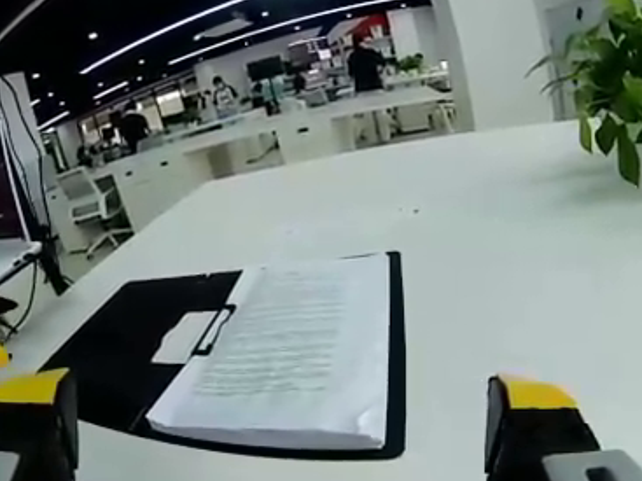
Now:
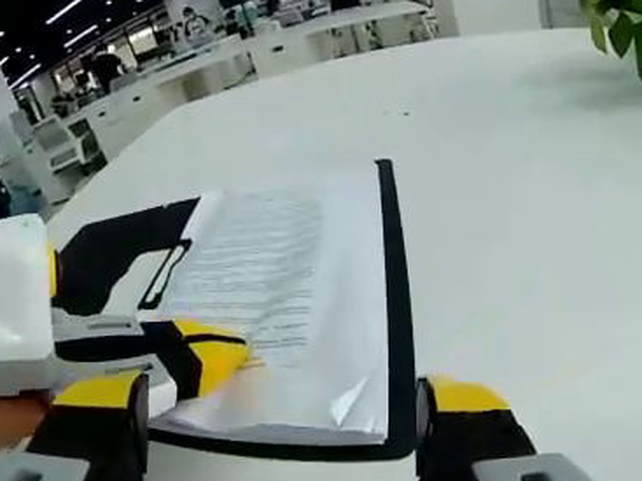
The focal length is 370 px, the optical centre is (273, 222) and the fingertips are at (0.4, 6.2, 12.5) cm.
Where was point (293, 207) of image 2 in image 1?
[318, 284]
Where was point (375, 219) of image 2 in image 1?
[384, 297]
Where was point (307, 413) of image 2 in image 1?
[327, 426]
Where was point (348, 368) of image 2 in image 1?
[359, 397]
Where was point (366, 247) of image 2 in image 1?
[376, 316]
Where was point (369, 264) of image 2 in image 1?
[378, 329]
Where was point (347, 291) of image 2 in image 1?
[360, 347]
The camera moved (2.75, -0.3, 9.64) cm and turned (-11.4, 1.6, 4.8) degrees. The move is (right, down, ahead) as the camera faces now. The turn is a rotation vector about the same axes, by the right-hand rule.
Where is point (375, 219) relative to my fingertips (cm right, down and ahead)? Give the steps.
Same point in image 1: (384, 297)
Lens distortion: small
With the camera's turn undone = (384, 297) rotated by (11.4, -1.6, -4.8) degrees = (374, 213)
Disparity in y = 213 - 219 = -6 px, too small to triangulate
Depth by eye ≈ 30.7 cm
Right of the camera ≈ 8.7 cm
Down from the camera ≈ -0.3 cm
From the fingertips = (right, down, depth) - fingertips = (8.7, -0.3, 30.7) - (0.4, 6.2, 12.5) = (8.3, -6.5, 18.2) cm
Between the fingers? no
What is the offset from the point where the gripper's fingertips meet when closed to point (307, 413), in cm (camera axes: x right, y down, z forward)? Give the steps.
Same point in image 1: (327, 426)
Lens distortion: too large to triangulate
Depth by eye ≈ 17.6 cm
Right of the camera ≈ 1.8 cm
Down from the camera ≈ 10.1 cm
From the fingertips = (right, down, depth) - fingertips = (1.8, 10.1, 17.6) - (0.4, 6.2, 12.5) = (1.4, 3.9, 5.1) cm
Between the fingers? no
